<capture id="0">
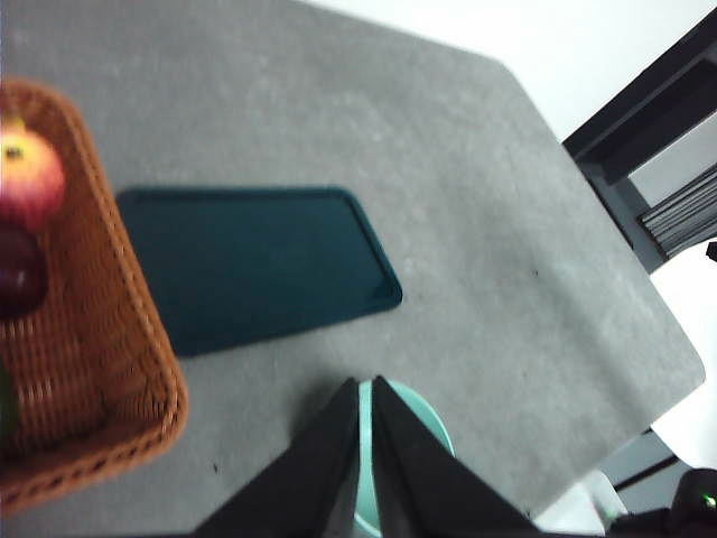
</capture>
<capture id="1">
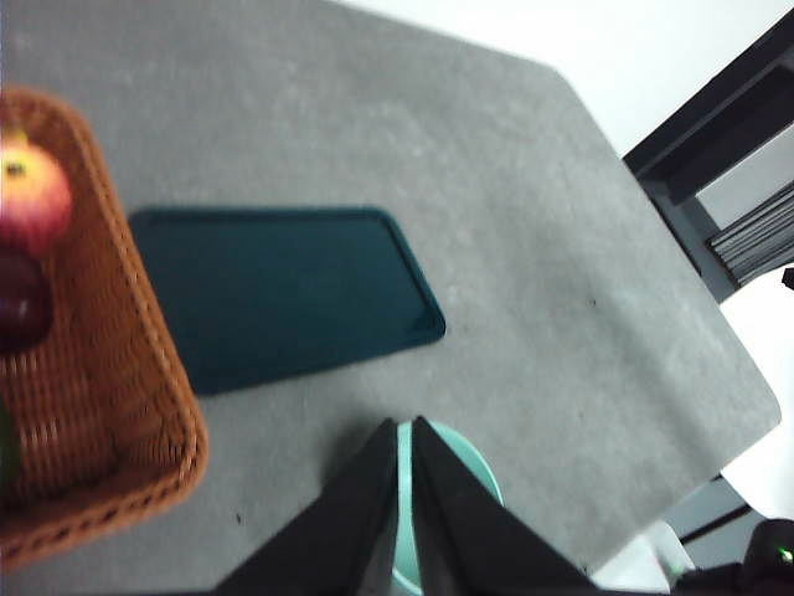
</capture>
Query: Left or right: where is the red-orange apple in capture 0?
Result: Left.
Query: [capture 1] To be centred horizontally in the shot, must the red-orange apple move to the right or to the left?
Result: Right.
